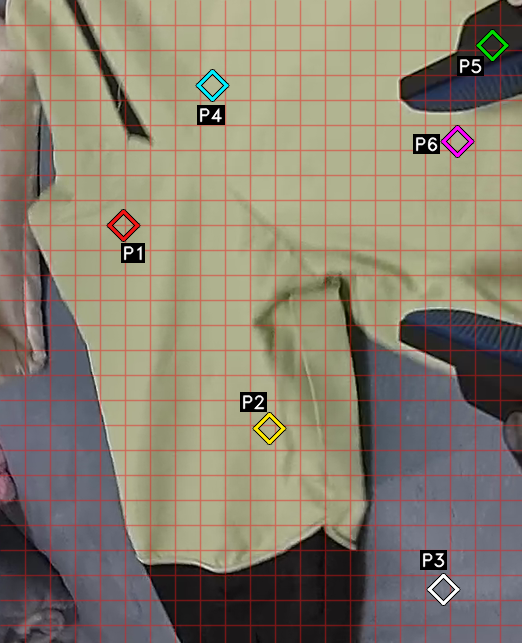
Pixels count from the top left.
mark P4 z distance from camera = 7.7 inches.
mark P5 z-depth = 3.0 inches.
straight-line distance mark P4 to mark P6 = 3.9 inches.
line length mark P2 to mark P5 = 7.5 inches.
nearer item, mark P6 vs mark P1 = Mark P6.
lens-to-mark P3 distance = 9.1 inches.
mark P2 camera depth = 9.4 inches.
